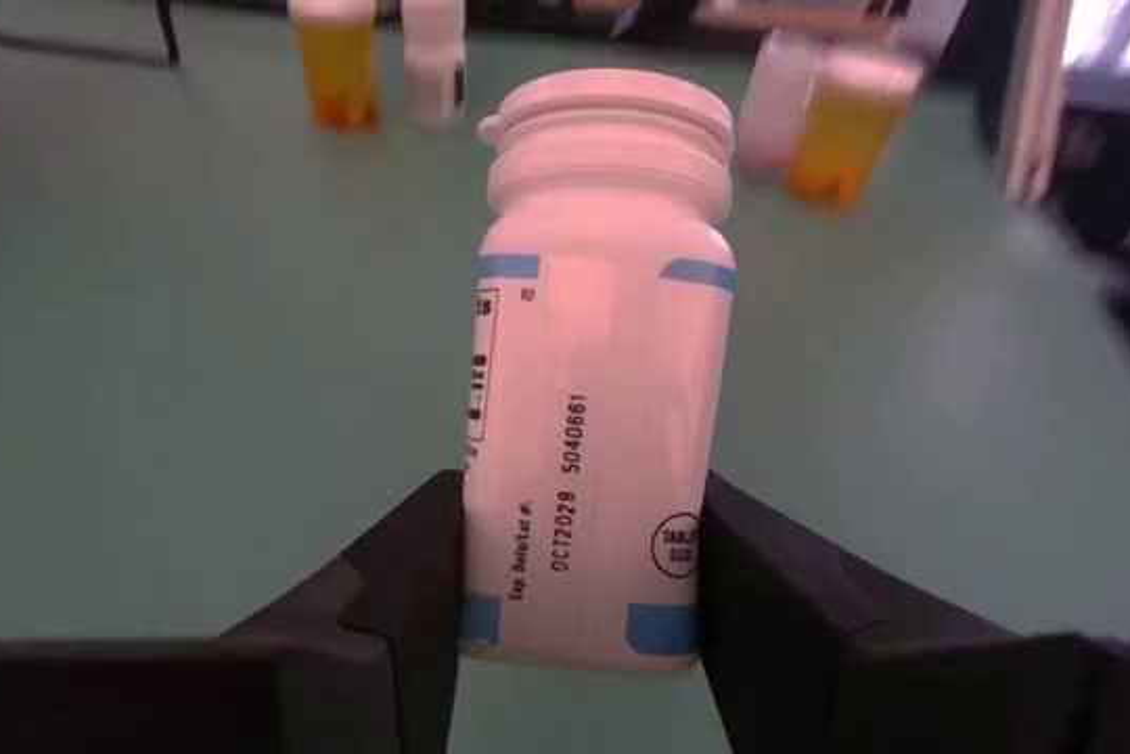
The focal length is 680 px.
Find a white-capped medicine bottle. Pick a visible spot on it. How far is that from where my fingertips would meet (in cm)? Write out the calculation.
Where the fingertips would meet: at (573, 502), depth ≈ 11.0 cm
White-capped medicine bottle: at (609, 271), depth ≈ 8.7 cm
Forward = object depth − fingertip depth = 8.7 − 11.0 = -2.3 cm
Right of the fingertips ≈ 0.3 cm
Down from the fingertips ≈ -3.3 cm
Distance = √(forward² + right² + down²) = √((-2.3)² + 0.3² + (-3.3)²) = 4.0 cm
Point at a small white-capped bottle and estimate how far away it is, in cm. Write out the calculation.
Position in the image: (442, 51)
Edges: (405, 63), (464, 61)
Span in the image = √((464 − 405)² + (63 − 61)²) = 59 px
Physical span ≈ 3.3 cm
Distance from the camera = focal length × physical span / span in the image = 680 × 3.3 / 59 = 38.0 cm
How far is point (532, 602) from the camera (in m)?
0.088
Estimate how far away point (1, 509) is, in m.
0.210
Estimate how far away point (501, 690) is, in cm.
18.0
